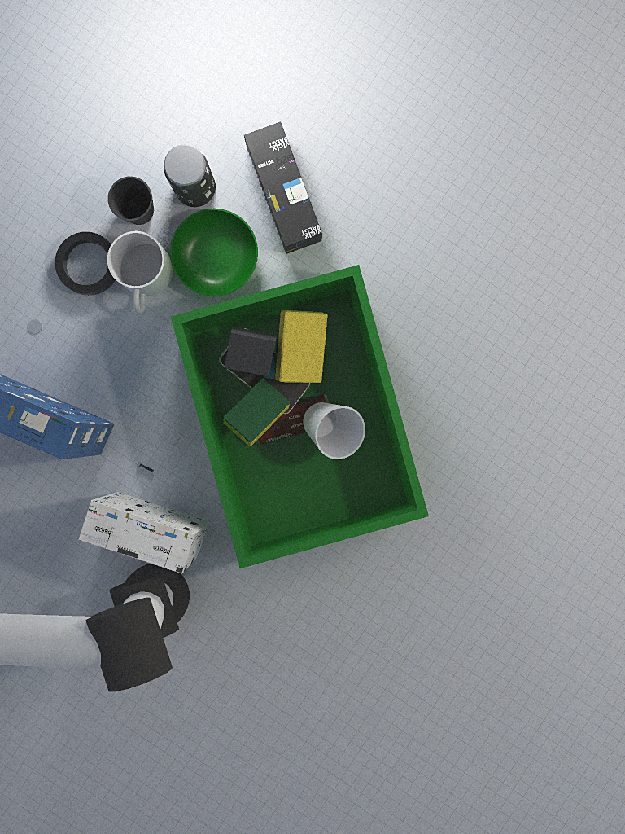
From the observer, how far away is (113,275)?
1.642 metres

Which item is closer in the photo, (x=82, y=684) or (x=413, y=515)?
(x=413, y=515)

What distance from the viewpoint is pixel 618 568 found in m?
1.739

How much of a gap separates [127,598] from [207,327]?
46.2 centimetres

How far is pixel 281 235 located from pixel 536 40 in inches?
21.96

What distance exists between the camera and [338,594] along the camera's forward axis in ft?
5.705

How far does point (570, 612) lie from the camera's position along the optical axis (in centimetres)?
173.9

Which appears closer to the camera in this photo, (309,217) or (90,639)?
(90,639)

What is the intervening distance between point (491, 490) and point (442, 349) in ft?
0.829

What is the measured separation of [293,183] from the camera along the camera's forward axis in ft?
5.508

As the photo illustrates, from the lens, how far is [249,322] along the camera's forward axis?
68.57 inches

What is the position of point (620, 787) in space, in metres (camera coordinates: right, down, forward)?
(0.520, 0.626, 1.735)

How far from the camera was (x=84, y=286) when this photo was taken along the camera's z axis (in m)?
1.721

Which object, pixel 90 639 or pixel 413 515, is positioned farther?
pixel 413 515

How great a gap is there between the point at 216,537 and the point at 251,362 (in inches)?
13.30

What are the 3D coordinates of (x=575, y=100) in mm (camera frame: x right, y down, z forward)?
(448, -538, 1749)

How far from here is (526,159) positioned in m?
1.748
